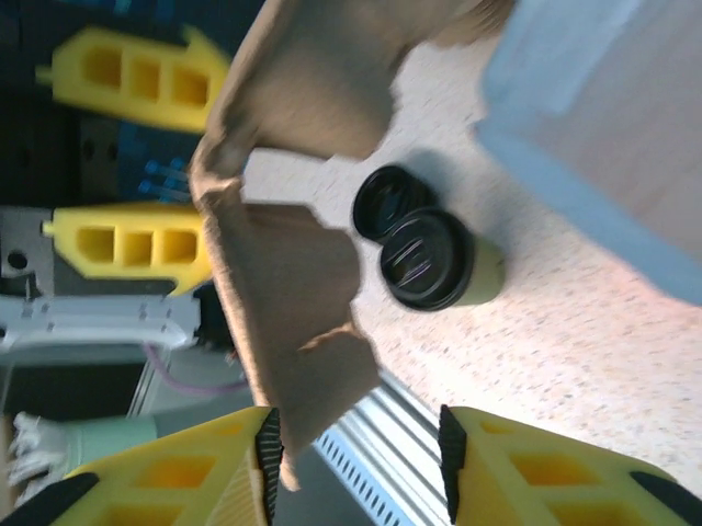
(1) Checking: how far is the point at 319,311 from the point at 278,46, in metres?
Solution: That's roughly 0.071 metres.
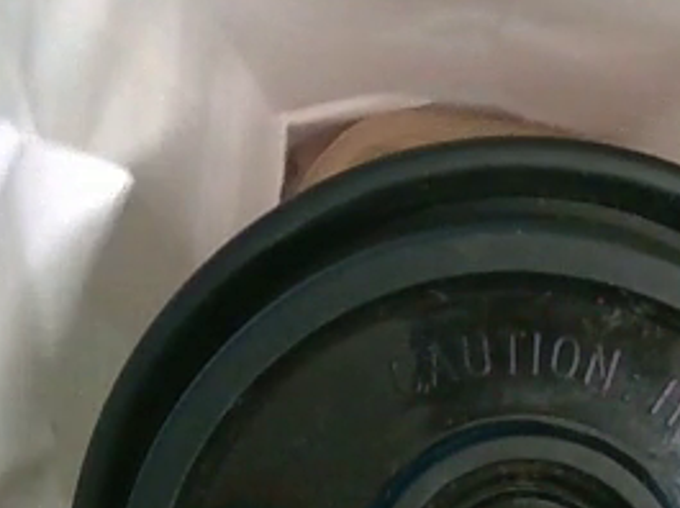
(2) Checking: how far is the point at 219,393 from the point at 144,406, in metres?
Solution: That's roughly 0.014 metres.
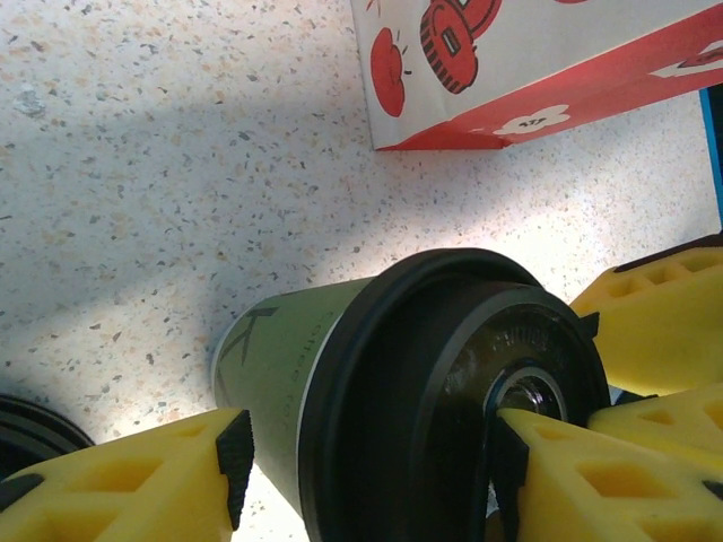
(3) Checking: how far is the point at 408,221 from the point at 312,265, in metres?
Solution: That's roughly 0.065 metres.
